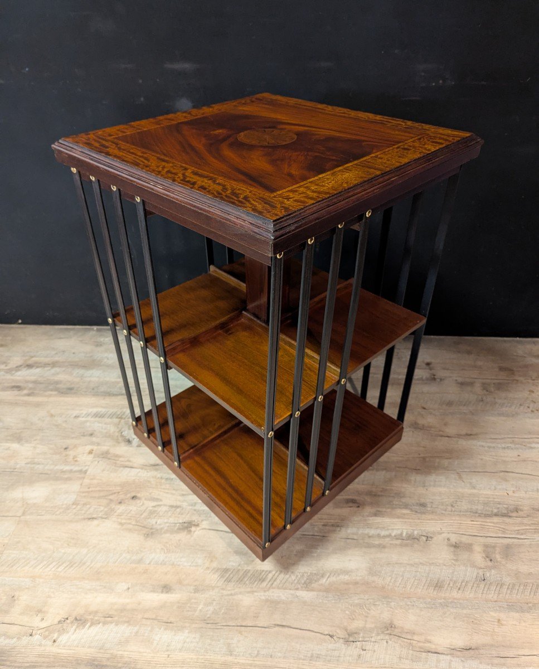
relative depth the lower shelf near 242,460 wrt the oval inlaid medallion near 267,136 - 0.8 ft
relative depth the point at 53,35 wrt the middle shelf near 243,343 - 0.9 ft
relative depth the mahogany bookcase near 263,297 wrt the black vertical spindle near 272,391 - 0.8 ft
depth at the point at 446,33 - 5.1 ft
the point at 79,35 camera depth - 5.4 ft
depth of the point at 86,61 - 5.5 ft
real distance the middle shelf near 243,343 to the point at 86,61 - 2.8 ft
